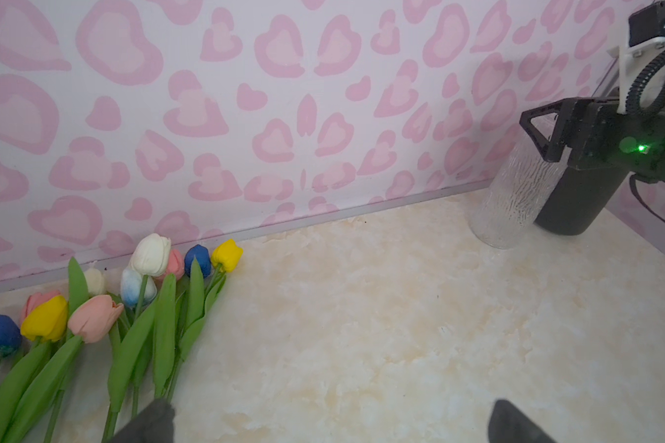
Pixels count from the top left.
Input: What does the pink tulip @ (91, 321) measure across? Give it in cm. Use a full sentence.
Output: The pink tulip @ (91, 321) measures 3.5 centimeters across.
